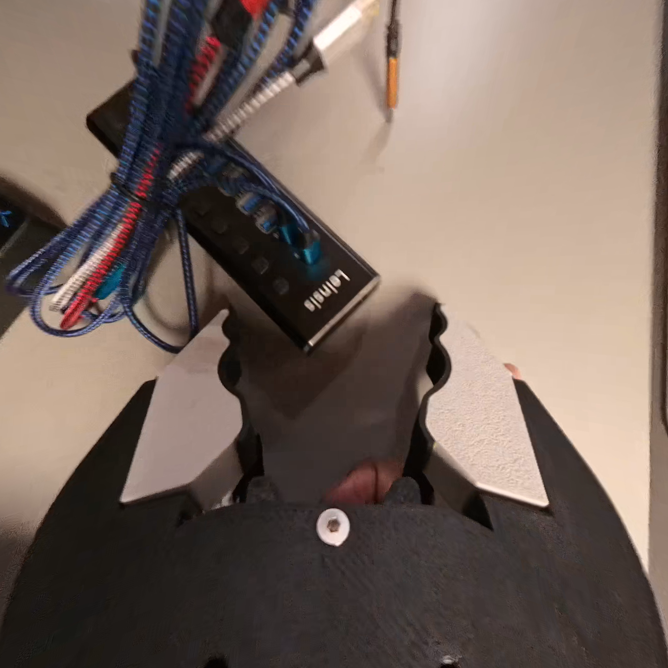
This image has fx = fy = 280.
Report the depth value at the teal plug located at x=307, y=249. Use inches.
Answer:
4.6 inches.
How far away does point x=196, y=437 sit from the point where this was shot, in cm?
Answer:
7.0 centimetres.
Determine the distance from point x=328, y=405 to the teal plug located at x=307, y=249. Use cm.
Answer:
7.6 centimetres.
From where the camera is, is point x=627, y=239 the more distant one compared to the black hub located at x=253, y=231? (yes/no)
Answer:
Yes.
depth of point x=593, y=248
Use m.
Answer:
0.152 metres.
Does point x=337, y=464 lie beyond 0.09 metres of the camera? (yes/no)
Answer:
Yes.
